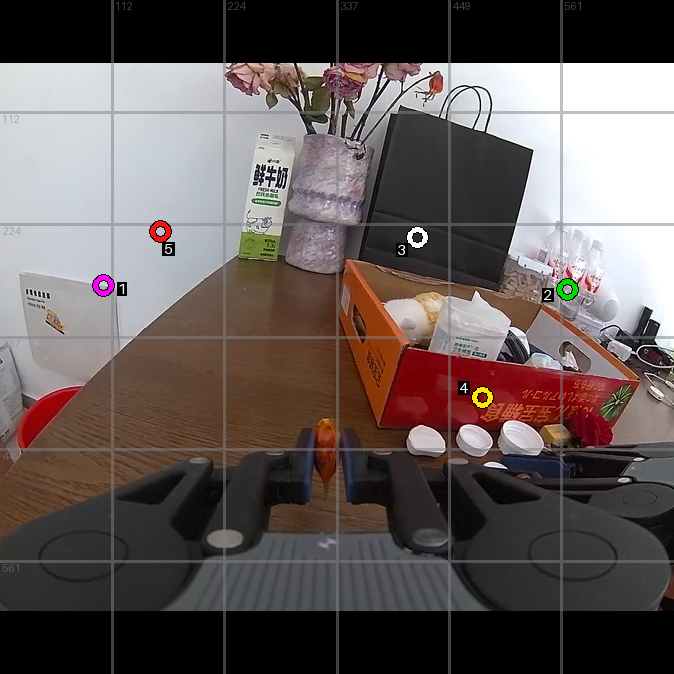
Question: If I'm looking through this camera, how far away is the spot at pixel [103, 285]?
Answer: That's 752 mm.

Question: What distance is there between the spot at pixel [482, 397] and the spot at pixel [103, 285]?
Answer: Around 890 mm, point to point.

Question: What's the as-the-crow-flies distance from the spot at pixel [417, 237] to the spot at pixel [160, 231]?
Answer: 554 mm

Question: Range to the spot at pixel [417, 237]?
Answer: Roughly 580 mm.

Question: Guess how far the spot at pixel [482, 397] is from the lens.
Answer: Approximately 255 mm.

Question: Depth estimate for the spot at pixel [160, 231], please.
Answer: Roughly 697 mm from the viewpoint.

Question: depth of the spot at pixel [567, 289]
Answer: Its depth is about 563 mm.

